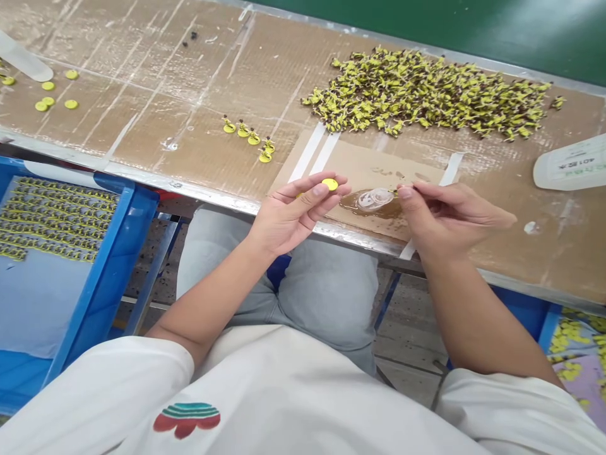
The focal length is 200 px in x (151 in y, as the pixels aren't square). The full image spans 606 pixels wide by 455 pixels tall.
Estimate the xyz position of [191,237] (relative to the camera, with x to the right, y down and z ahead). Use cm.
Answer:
(-21.4, 2.7, 34.9)

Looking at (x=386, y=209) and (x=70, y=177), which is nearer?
(x=386, y=209)

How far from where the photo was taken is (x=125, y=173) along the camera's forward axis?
25.6cm

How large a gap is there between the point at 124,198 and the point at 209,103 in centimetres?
28.7

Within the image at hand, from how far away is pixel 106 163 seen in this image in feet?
0.822

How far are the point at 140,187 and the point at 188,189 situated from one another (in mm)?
232

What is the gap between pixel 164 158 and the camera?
0.866ft

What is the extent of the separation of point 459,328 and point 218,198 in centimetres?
37.8

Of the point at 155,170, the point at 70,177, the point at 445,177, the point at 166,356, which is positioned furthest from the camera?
the point at 70,177

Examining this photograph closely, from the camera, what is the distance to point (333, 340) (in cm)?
34.4

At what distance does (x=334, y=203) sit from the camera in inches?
8.43

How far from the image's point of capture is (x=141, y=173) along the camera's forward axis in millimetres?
258

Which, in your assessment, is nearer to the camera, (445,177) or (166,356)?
(166,356)

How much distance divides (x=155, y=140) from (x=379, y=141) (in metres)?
0.335

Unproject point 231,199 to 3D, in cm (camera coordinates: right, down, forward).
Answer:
(-10.5, -5.3, 27.3)

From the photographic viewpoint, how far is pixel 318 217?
0.782ft

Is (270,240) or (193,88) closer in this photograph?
(270,240)

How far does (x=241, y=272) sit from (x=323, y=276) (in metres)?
0.155

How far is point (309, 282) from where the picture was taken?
356 mm

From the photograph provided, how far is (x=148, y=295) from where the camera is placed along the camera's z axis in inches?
18.06

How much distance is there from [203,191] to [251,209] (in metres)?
0.081

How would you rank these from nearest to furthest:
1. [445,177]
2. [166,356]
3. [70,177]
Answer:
[166,356] → [445,177] → [70,177]

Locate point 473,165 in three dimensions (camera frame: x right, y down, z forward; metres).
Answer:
(0.247, -0.120, 0.331)
